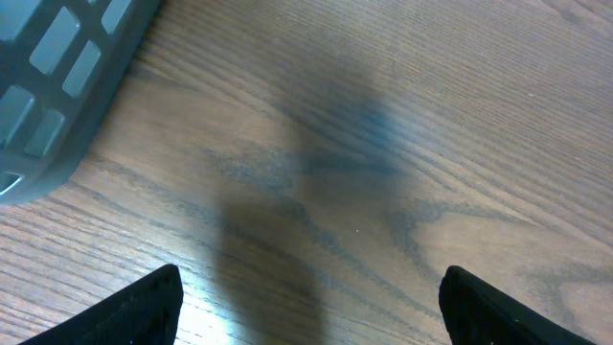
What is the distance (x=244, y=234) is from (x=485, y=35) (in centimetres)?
23.5

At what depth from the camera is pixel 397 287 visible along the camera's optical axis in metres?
0.194

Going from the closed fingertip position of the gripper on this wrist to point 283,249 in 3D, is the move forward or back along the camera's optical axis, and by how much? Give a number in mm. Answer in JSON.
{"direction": "forward", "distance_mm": 92}

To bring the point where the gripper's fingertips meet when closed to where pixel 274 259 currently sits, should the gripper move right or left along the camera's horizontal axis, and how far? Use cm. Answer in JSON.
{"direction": "left", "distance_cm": 1.9}

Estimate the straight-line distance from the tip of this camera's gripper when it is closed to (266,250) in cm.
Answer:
9.4

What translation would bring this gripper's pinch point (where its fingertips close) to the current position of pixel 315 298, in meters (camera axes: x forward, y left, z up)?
(0.089, -0.005, -0.041)

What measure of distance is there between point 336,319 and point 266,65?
16.7 cm

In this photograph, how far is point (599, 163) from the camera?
0.236m

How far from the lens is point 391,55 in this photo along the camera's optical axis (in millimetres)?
225

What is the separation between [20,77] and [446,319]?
17.1 cm

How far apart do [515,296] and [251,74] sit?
229 millimetres

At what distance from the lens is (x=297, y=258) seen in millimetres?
187

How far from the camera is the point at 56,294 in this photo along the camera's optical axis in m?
0.164

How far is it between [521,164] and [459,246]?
8.1cm

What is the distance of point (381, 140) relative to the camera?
21.0 cm

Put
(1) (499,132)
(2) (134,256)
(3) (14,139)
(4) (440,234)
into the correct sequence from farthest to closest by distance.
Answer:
(1) (499,132)
(4) (440,234)
(2) (134,256)
(3) (14,139)

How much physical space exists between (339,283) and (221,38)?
17.5 cm

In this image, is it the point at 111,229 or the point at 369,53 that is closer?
the point at 111,229

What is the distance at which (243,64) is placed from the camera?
0.206 metres

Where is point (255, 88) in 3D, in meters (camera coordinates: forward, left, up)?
(0.204, 0.035, 0.055)

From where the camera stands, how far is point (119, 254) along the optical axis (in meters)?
0.173

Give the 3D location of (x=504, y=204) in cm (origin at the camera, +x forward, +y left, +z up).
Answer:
(21.6, -13.7, -2.2)

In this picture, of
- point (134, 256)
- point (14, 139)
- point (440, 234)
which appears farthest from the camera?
point (440, 234)

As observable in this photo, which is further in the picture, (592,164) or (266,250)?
(592,164)

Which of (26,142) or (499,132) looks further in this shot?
(499,132)

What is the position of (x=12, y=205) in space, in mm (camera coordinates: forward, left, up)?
(169, 162, -18)

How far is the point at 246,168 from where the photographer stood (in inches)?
7.59
